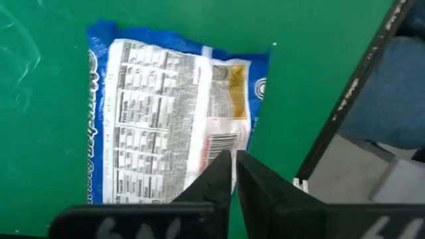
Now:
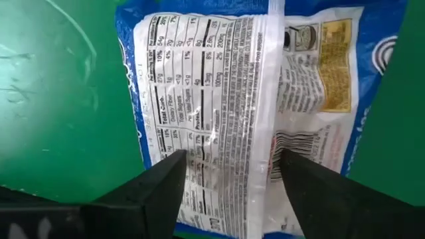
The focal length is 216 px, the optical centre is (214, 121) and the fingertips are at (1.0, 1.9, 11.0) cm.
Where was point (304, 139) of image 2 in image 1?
[225, 135]
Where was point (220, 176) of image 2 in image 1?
[166, 164]
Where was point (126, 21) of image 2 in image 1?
[102, 40]
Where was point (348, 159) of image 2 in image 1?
[248, 147]
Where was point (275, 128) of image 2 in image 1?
[207, 127]
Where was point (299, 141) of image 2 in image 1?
[222, 136]
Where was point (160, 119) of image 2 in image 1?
[120, 118]
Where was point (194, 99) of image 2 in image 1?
[153, 104]
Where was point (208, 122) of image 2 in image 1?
[161, 122]
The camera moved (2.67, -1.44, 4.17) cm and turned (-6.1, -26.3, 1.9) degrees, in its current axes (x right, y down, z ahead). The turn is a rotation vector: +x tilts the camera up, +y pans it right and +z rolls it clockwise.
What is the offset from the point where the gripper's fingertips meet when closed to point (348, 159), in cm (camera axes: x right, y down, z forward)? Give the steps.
Same point in image 1: (248, 147)
Lens distortion: small
Corrected for the turn = (248, 147) rotated by (6.1, 26.3, -1.9) degrees = (367, 123)
Shift in y = 123 − 159 = -36 px
Pixels from centre = 123 − 121 = 2 px
Depth = (focal length × move down − pixels from centre × move ahead) / shift = (216 × (-1.44) − 2 × 4.17) / (-36) = (-311.04 − 8.34) / (-36) = -319.38 / (-36) = 8.9 cm
Right of the camera = (x − centre x) × depth / focal length = (348 − 214) × 8.9 / 216 = 5.5 cm
Down from the camera = (y − centre y) × depth / focal length = (159 − 121) × 8.9 / 216 = 1.6 cm
Offset = (right, down, depth) − fingertips = (5.5, 1.6, 8.9) − (1.0, 1.9, 11.0) = (4.5, -0.3, -2.1) cm
Between the fingers? maybe
